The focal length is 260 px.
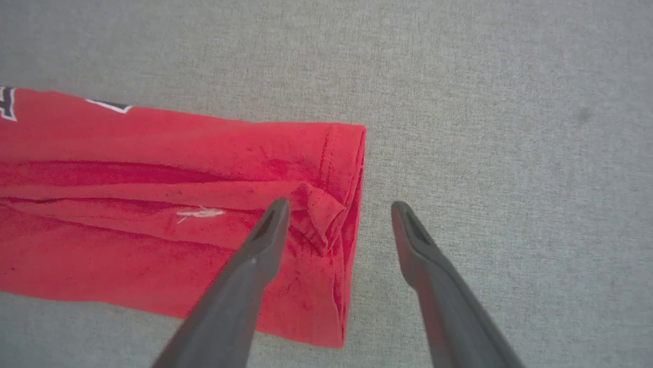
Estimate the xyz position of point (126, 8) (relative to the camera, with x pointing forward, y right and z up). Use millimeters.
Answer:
(180, -144, 127)

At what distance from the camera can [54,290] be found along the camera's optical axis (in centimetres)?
14.8

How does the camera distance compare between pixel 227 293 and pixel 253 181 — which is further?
pixel 253 181

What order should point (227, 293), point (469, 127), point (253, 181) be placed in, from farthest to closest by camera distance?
point (469, 127) → point (253, 181) → point (227, 293)

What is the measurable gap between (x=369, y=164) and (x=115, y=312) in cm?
17.9

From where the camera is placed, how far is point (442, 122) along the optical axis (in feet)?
0.513

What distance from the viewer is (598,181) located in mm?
151

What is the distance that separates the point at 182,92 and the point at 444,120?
0.165 m

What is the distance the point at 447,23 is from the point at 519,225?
137 millimetres

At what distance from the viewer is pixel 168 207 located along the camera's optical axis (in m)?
0.139

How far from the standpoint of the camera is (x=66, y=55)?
0.174m

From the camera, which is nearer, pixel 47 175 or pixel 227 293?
pixel 227 293

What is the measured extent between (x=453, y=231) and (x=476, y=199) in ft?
0.075

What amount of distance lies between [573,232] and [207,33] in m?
0.262

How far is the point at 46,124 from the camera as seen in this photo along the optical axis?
0.148m

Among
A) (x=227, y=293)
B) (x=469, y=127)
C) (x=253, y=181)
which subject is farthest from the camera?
(x=469, y=127)

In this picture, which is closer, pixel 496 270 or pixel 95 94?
pixel 496 270

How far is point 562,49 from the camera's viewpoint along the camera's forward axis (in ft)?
0.544

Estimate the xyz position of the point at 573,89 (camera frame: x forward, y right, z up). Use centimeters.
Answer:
(16.1, 16.1, 6.1)

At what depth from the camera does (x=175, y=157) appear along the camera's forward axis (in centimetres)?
13.6

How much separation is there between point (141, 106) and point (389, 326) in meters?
0.200

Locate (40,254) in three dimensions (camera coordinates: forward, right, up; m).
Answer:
(0.148, -0.170, -0.042)

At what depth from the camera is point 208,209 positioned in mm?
138
